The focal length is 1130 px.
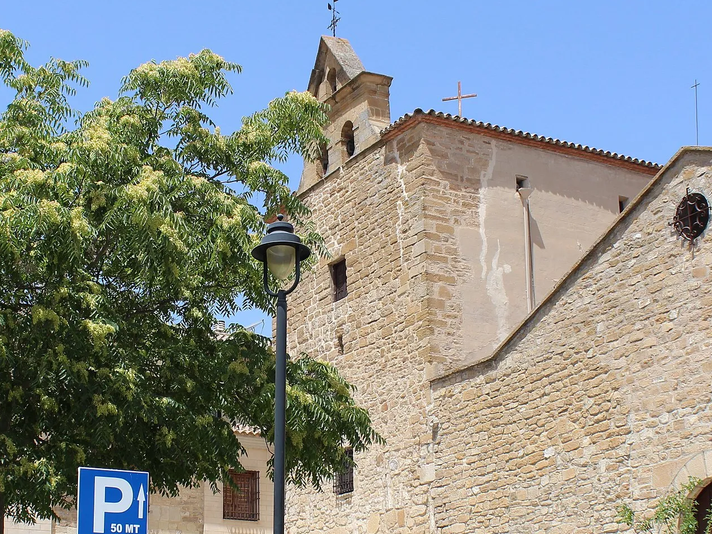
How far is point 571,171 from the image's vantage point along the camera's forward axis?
67.8 ft

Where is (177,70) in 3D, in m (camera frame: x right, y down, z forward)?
(-2.00, -2.20, 12.92)

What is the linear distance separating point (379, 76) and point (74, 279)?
35.6 feet

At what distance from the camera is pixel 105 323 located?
1091 centimetres

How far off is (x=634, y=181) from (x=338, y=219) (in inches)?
225

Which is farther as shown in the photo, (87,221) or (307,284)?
(307,284)

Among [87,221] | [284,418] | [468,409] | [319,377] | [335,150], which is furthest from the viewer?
[335,150]

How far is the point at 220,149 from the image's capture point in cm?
1301

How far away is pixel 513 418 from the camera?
53.4 ft

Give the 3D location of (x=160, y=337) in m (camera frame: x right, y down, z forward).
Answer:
(-2.11, 0.76, 12.41)

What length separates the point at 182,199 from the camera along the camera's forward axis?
12408 mm

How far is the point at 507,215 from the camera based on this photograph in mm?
19747

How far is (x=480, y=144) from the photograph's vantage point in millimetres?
19921

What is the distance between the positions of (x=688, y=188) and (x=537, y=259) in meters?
5.70

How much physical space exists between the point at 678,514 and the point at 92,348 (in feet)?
20.0

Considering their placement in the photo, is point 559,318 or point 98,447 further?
point 559,318

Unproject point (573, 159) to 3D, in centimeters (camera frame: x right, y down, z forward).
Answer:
(402, -199, 2079)

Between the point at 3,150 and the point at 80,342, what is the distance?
110 inches

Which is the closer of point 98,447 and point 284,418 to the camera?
point 284,418

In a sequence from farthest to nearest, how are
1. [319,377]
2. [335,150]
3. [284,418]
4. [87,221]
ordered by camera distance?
[335,150]
[319,377]
[87,221]
[284,418]

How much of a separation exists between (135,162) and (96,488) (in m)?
5.55

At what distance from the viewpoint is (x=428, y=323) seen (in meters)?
18.3

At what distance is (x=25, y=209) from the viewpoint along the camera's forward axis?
35.2ft
